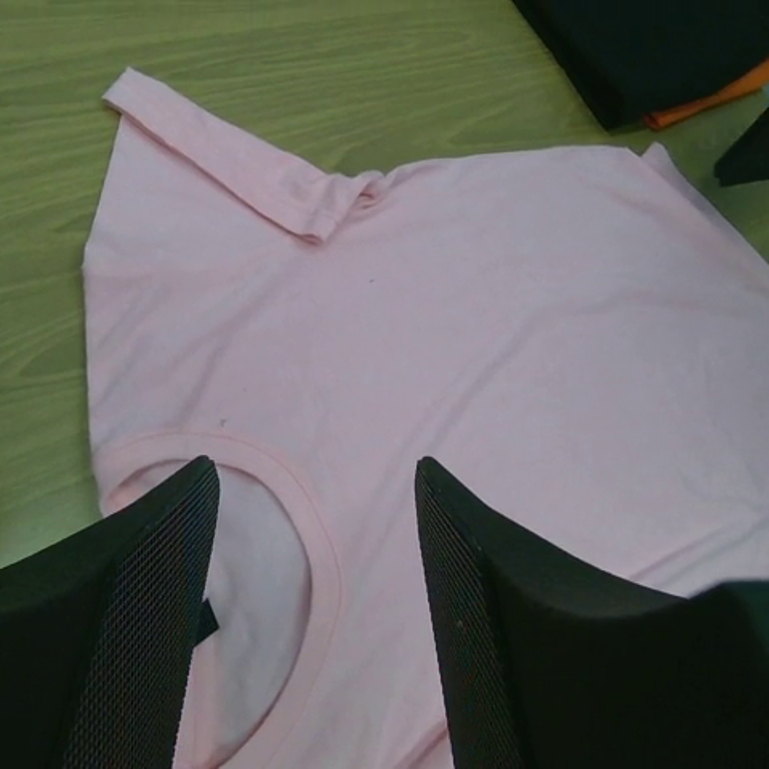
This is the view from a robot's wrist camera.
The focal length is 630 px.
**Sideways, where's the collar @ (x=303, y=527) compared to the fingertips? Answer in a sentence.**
The lateral shift required before the jaws line up with the collar @ (x=303, y=527) is 1.4 cm left.

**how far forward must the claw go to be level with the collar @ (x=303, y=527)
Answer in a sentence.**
Projected onto the approach axis, the distance from the fingertips to the collar @ (x=303, y=527) comes to 8.0 cm.

